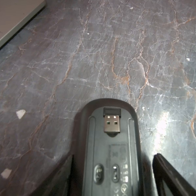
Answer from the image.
For the TCP to aim directly at the wireless mouse receiver near column 111, row 122, the required in-plane correction is 0.2cm to the left and 3.0cm up.
The approach depth from the fingertips to the wireless mouse receiver near column 111, row 122 is about 0.9cm.
The gripper is lined up with the upturned black mouse near column 111, row 152 once it moves 0.2cm to the left and 1.7cm up.
